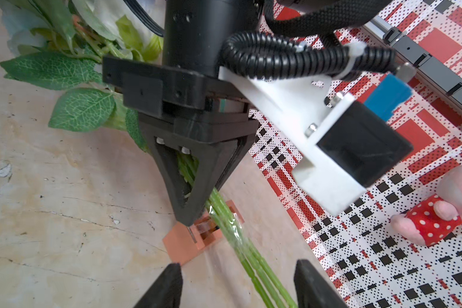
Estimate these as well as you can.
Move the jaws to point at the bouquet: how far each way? 12.0 cm to the left, 10.7 cm up
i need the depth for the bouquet 13.8 cm
